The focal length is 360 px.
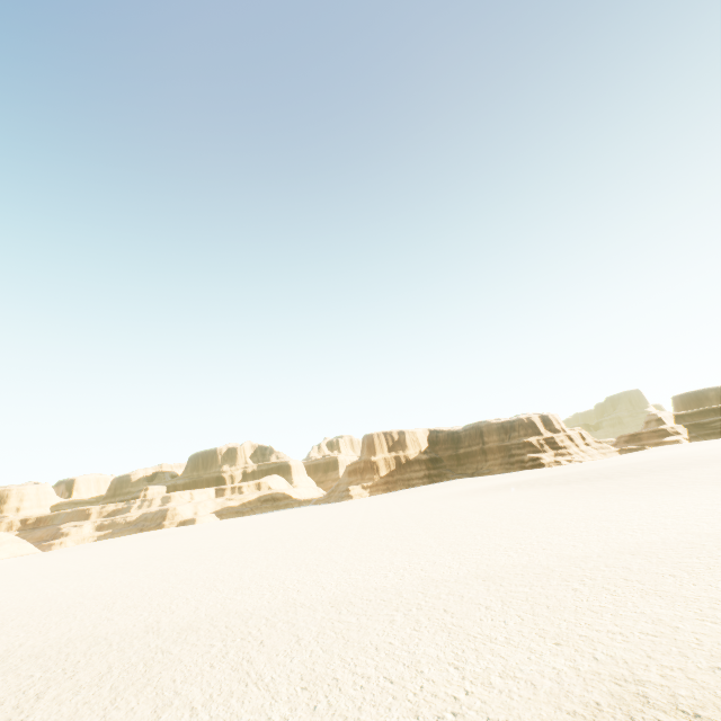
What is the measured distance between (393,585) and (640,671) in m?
6.27

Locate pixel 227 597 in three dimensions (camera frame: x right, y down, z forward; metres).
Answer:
(-4.17, 7.41, 11.26)

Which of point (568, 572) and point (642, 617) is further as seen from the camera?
point (568, 572)

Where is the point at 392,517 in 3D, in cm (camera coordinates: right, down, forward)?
(251, 1227, 2814)

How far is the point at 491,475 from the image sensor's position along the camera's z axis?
76.3 metres

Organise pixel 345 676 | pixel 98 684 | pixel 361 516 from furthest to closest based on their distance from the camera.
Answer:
pixel 361 516
pixel 98 684
pixel 345 676

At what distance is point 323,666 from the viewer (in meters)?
5.72

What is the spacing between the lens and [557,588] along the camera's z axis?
7.41m

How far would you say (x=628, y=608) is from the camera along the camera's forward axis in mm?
5973

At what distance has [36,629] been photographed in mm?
11242

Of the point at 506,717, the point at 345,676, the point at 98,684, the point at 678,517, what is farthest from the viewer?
the point at 678,517

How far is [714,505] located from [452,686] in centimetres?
1435

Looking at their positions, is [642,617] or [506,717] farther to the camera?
[642,617]

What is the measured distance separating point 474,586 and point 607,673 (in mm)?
4319

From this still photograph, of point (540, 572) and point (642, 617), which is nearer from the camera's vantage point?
point (642, 617)

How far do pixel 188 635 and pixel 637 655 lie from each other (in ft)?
28.5

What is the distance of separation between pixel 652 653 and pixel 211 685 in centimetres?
635

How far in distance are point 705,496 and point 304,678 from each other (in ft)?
59.4

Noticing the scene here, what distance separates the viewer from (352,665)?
561 cm

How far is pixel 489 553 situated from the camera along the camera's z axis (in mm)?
11328

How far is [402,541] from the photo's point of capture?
16344 millimetres

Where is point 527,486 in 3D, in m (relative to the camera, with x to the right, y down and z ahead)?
(17.71, 13.30, 38.16)

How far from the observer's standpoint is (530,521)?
16141 millimetres
